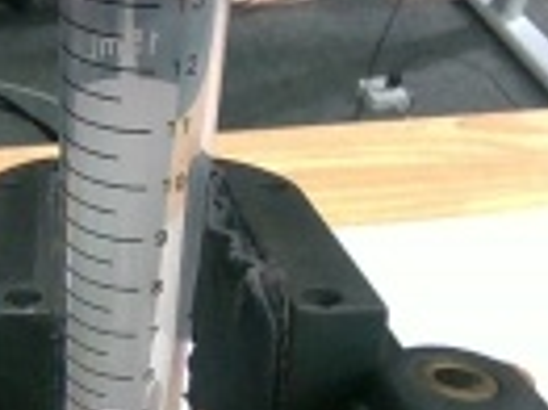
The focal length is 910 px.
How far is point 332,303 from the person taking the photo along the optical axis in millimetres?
79

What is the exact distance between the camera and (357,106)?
1614 mm

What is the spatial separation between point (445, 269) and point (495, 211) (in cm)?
7.1

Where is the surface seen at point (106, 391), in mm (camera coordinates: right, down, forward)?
(-18, 20, 97)

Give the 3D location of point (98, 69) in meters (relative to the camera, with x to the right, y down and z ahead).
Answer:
(-0.015, -0.012, 0.078)

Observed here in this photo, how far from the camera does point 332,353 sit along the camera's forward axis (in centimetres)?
7.7

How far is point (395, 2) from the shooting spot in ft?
6.39

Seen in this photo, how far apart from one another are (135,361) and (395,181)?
1.072ft

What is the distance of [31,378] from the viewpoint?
73 millimetres

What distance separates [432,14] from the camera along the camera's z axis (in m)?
1.92

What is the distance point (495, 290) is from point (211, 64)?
0.890ft

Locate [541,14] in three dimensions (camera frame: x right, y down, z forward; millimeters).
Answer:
(503, -374, 1963)

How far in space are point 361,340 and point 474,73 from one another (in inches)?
67.69

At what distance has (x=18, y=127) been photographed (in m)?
1.48

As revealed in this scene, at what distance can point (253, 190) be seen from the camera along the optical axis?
0.09m

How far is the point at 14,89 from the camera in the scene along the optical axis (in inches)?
61.58
